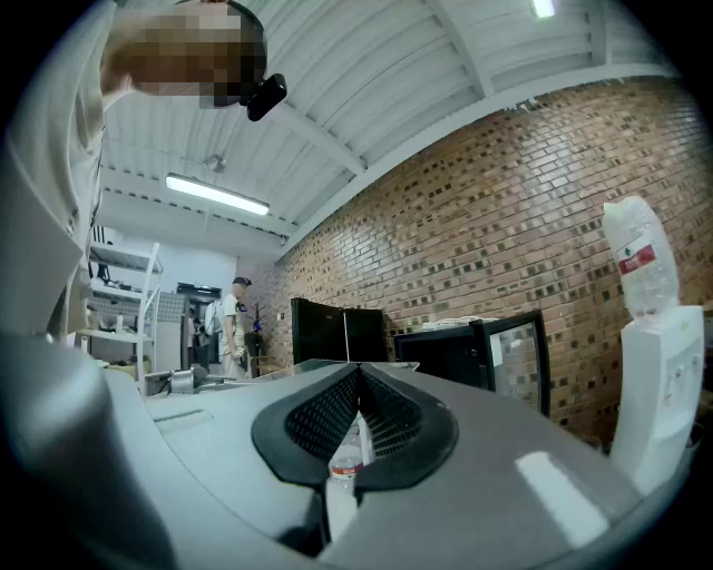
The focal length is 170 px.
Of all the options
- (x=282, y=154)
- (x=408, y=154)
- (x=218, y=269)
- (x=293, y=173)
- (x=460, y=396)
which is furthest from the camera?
(x=218, y=269)

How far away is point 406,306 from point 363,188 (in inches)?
50.68

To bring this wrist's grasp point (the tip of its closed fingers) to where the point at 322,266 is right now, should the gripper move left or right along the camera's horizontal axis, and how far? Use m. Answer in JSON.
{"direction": "left", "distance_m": 0.412}

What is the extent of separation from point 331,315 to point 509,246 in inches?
41.73

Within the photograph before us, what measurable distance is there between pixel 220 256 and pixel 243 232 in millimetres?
1134

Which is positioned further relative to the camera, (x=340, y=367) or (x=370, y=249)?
(x=370, y=249)

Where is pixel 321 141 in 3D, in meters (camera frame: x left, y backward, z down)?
(0.359, -1.325, -1.347)

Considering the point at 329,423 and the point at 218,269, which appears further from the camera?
the point at 218,269

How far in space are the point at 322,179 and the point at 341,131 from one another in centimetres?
68.4

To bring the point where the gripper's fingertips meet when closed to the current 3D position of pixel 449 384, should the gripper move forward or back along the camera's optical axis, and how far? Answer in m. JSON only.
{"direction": "back", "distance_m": 0.033}

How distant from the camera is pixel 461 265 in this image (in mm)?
934

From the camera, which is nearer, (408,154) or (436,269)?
(436,269)

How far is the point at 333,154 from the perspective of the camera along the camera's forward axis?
1.478 m

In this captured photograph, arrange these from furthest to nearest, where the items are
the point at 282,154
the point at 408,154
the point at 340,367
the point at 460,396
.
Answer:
1. the point at 282,154
2. the point at 408,154
3. the point at 340,367
4. the point at 460,396

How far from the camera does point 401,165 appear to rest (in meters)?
1.346

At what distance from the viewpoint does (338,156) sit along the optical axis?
1.508 meters

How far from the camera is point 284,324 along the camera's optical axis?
241.0 cm

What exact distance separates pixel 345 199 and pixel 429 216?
106.3cm

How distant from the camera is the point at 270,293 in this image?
300.0cm

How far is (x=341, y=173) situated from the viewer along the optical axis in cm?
190.9

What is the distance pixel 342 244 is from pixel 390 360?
3.901 ft

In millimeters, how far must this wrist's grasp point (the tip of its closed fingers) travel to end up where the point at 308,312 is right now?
595

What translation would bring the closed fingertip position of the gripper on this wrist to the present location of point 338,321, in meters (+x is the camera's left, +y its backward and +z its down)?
(0.103, -0.776, 0.158)

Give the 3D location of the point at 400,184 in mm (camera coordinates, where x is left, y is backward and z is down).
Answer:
(-364, -1327, -853)

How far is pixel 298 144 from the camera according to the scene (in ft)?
4.737

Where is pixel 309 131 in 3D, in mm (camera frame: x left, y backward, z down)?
(453, -1203, -1372)

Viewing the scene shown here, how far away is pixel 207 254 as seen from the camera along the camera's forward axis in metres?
2.851
